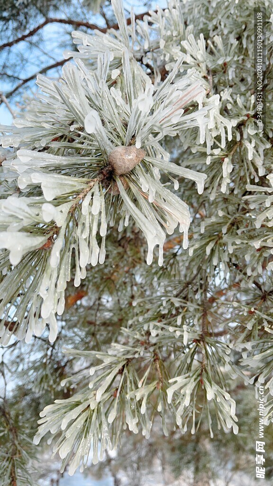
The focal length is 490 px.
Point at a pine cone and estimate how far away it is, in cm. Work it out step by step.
Location: (124, 159)
Opposite edges: (110, 165), (143, 150)
Size in the image = √((143 - 110)² + (165 - 150)²) = 36 px
Physical size ≈ 2.3 cm
Distance = focal length · physical size / size in the image = 490 · 2.3 / 36 = 31.3 cm
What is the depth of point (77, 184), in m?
0.285
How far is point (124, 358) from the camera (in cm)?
43.0
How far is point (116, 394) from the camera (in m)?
0.415
